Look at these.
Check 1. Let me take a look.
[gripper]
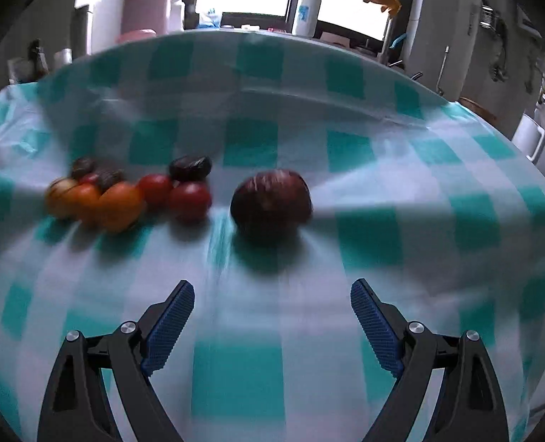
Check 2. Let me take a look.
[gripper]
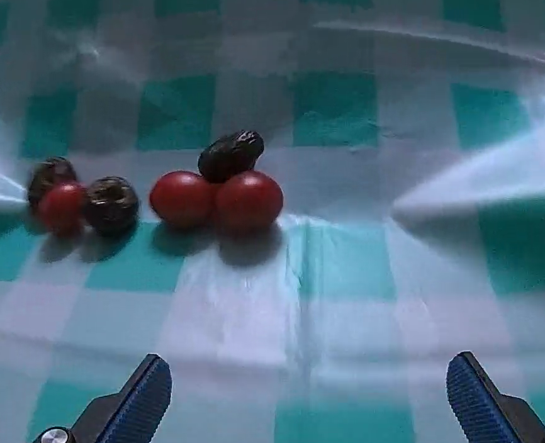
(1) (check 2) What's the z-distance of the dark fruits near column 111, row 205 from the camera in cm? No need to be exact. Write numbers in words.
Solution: twenty-three centimetres
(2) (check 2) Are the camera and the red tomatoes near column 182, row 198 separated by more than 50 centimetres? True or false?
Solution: false
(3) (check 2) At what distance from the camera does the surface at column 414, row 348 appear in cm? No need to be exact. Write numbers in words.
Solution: seventeen centimetres
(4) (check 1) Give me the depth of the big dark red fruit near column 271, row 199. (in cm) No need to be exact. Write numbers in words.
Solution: sixteen centimetres
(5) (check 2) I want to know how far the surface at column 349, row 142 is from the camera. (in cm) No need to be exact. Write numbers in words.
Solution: twenty-six centimetres
